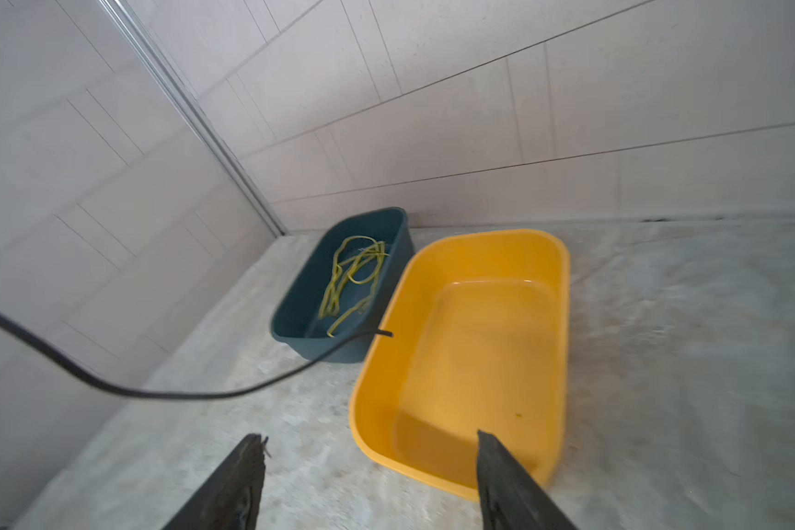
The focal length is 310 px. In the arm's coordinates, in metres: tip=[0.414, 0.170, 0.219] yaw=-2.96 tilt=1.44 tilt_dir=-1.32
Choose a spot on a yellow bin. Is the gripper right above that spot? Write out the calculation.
Yellow bin: at (468, 370)
Going straight down, the gripper lands: below the picture
Gap right in the picture ≈ 0.026 m
Gap up in the picture ≈ 0.156 m
Picture right, in the arm's axes = (cos(yaw), sin(yaw)) = (cos(-2.96), sin(-2.96)) = (-0.984, -0.181)
Picture up, in the arm's axes = (-sin(yaw), cos(yaw)) = (0.181, -0.984)
Move = gap right * picture right + gap up * picture up = 0.026 * (-0.984, -0.181) + 0.156 * (0.181, -0.984) = (0.003, -0.158) m
Goal = tip + move = (0.414, 0.170) + (0.003, -0.158) = (0.417, 0.012) m
Distance to move = sqrt(0.003^2 + (-0.158)^2) = 0.158 m
Lined up (within 0.02 m)? 0.158 >= 0.02, so no
